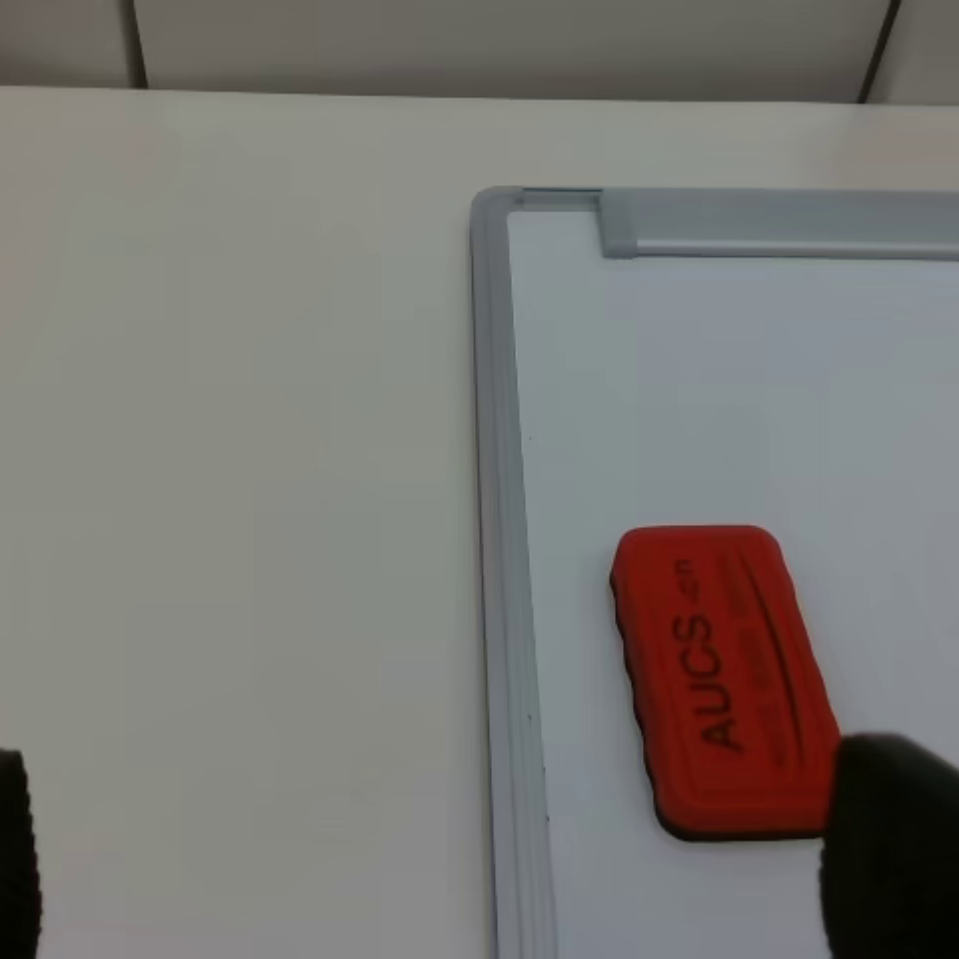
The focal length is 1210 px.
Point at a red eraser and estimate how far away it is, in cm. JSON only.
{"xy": [738, 728], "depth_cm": 37.0}
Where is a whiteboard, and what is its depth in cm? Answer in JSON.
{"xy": [828, 404], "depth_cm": 49.7}
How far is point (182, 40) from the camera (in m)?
0.65
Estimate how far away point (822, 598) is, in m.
0.43
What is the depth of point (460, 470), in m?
0.47
